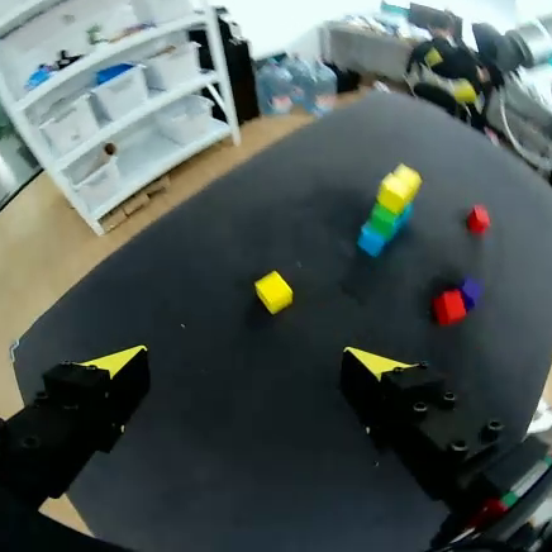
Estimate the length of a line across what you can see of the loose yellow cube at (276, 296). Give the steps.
Actual size: about 4.5 cm
Opposite edges: (262, 277), (285, 307)
Size in pixels = sqrt((285 - 262)^2 + (307 - 277)^2) = 38 px
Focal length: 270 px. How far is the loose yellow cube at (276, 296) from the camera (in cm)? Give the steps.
Distance = focal length * actual size / size in pixels = 270 * 4.5 / 38 = 32.0 cm
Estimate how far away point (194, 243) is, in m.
0.394
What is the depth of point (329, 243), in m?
0.358
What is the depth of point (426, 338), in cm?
25.8
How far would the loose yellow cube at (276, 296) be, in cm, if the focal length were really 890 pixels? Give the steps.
Distance = focal length * actual size / size in pixels = 890 * 4.5 / 38 = 105.4 cm
